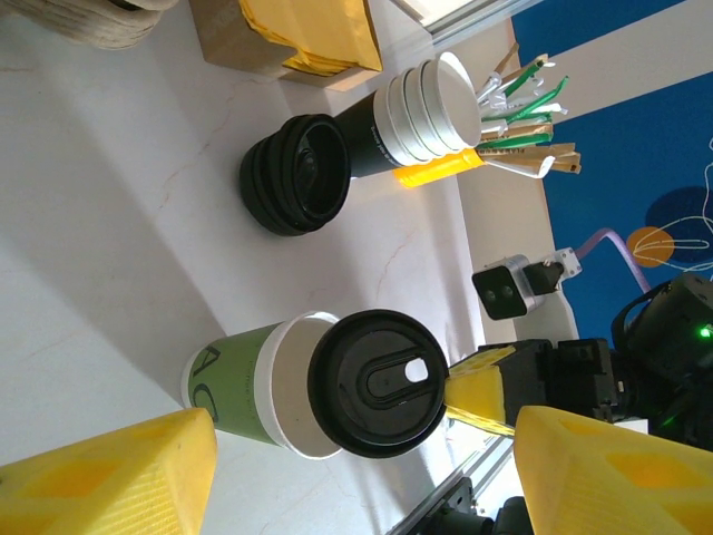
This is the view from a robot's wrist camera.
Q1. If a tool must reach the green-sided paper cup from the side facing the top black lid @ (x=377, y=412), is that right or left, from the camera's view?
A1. right

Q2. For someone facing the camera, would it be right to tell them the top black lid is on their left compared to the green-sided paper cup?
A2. yes

